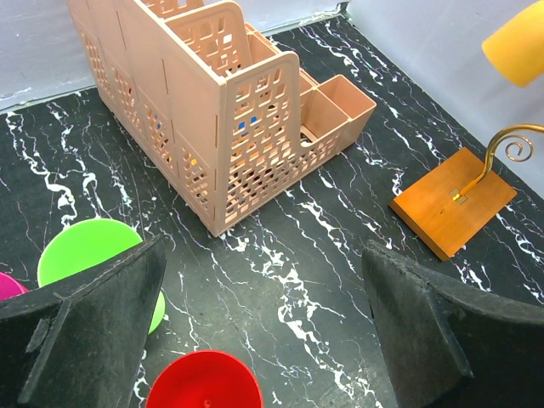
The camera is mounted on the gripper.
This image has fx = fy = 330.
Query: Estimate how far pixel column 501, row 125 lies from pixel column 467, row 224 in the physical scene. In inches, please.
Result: 10.4 inches.
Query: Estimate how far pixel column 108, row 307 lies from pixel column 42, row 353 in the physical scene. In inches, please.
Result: 1.1 inches.
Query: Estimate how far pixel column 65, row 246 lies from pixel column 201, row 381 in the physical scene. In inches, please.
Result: 6.6 inches.
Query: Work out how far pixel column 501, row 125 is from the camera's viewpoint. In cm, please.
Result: 64.3 centimetres.
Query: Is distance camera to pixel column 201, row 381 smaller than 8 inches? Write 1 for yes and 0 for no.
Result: 0
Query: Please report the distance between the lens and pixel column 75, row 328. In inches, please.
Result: 3.2 inches.
